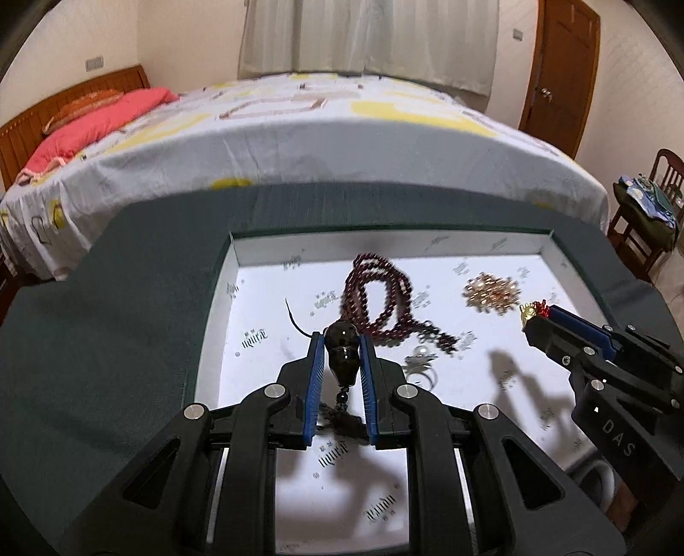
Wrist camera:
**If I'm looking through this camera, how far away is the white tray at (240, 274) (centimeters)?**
20 centimeters

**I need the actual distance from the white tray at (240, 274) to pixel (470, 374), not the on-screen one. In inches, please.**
7 inches

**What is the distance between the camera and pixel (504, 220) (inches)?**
12 inches

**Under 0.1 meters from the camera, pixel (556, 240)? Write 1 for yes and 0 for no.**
0

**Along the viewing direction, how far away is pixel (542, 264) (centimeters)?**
23 centimeters

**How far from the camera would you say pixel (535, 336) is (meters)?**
0.12 meters

